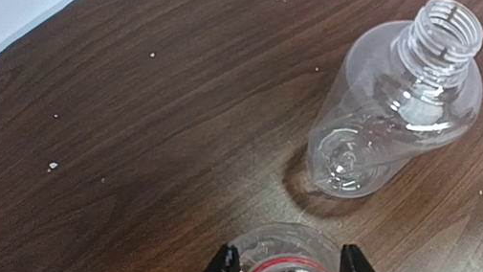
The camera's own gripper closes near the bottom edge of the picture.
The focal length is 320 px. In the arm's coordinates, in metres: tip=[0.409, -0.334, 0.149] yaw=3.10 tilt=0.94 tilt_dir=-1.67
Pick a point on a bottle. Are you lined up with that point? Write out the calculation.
Bottle: at (404, 98)
Spot straight below the gripper: (289, 260)
Offset right in the picture ~ 0.046 m
Offset up in the picture ~ 0.059 m
Picture right, in the arm's axes = (cos(yaw), sin(yaw)) = (cos(3.10), sin(3.10)) = (-0.999, 0.042)
Picture up, in the arm's axes = (-sin(yaw), cos(yaw)) = (-0.042, -0.999)
Move = offset right * picture right + offset up * picture up = 0.046 * (-0.999, 0.042) + 0.059 * (-0.042, -0.999) = (-0.048, -0.057) m
New position = tip + move = (0.409, -0.334) + (-0.048, -0.057) = (0.361, -0.391) m
Distance to move = sqrt((-0.048)**2 + (-0.057)**2) = 0.075 m
Lined up (within 0.02 m)? 0.075 >= 0.02, so no
